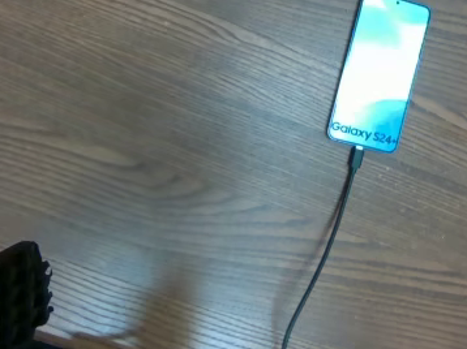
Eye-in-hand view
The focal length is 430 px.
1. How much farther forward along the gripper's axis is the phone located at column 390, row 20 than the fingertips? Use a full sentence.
Looking down the gripper's axis, the fingertips are behind the phone located at column 390, row 20 by 36.2 cm.
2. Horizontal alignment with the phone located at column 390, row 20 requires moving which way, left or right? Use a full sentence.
Measured against the claw, the phone located at column 390, row 20 lies right.
